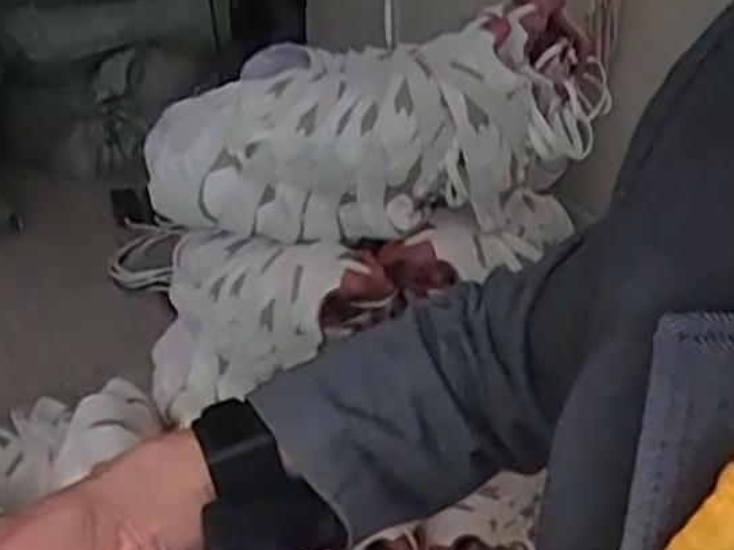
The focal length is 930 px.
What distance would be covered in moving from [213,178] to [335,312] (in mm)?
153

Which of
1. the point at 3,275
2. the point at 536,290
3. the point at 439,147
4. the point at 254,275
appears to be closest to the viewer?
the point at 536,290

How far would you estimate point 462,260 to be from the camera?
2.637ft

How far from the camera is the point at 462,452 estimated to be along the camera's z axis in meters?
0.461

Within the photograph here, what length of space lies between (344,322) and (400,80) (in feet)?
0.721

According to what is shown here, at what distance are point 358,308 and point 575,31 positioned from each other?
30.8 centimetres

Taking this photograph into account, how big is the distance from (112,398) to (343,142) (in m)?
0.385

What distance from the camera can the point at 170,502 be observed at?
45.3cm

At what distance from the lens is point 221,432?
468 millimetres

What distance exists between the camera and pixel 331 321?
80.6 centimetres

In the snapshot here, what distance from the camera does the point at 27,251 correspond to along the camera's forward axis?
1194 millimetres

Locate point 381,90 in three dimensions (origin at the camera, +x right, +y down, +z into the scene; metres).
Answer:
(0.011, -0.146, 0.735)

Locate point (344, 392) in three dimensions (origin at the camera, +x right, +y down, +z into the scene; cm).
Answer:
(-1.1, 5.9, 46.5)

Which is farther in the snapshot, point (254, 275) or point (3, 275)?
point (3, 275)

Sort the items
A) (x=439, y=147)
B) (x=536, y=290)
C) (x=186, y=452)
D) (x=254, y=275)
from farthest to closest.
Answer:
(x=254, y=275) > (x=439, y=147) > (x=186, y=452) > (x=536, y=290)

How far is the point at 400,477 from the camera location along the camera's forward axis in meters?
0.451

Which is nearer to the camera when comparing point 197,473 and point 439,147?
point 197,473

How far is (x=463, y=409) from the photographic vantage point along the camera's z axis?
0.458m

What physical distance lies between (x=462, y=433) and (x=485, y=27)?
0.378 m

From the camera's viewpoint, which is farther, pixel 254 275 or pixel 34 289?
pixel 34 289

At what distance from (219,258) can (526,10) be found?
34.2 centimetres

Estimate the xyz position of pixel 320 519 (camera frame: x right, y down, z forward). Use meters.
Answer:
(-0.022, 0.116, 0.439)

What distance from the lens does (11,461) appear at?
0.981m
